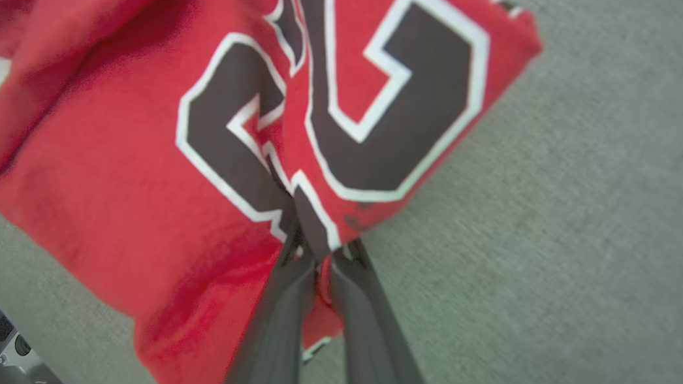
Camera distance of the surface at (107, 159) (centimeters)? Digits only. 11.9
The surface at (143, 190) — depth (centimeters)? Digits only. 11.7
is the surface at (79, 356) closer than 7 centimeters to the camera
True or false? false
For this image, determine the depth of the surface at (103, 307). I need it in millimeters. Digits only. 131
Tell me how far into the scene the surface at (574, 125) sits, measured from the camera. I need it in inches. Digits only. 4.8
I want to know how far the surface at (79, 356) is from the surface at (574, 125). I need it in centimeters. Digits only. 23.3
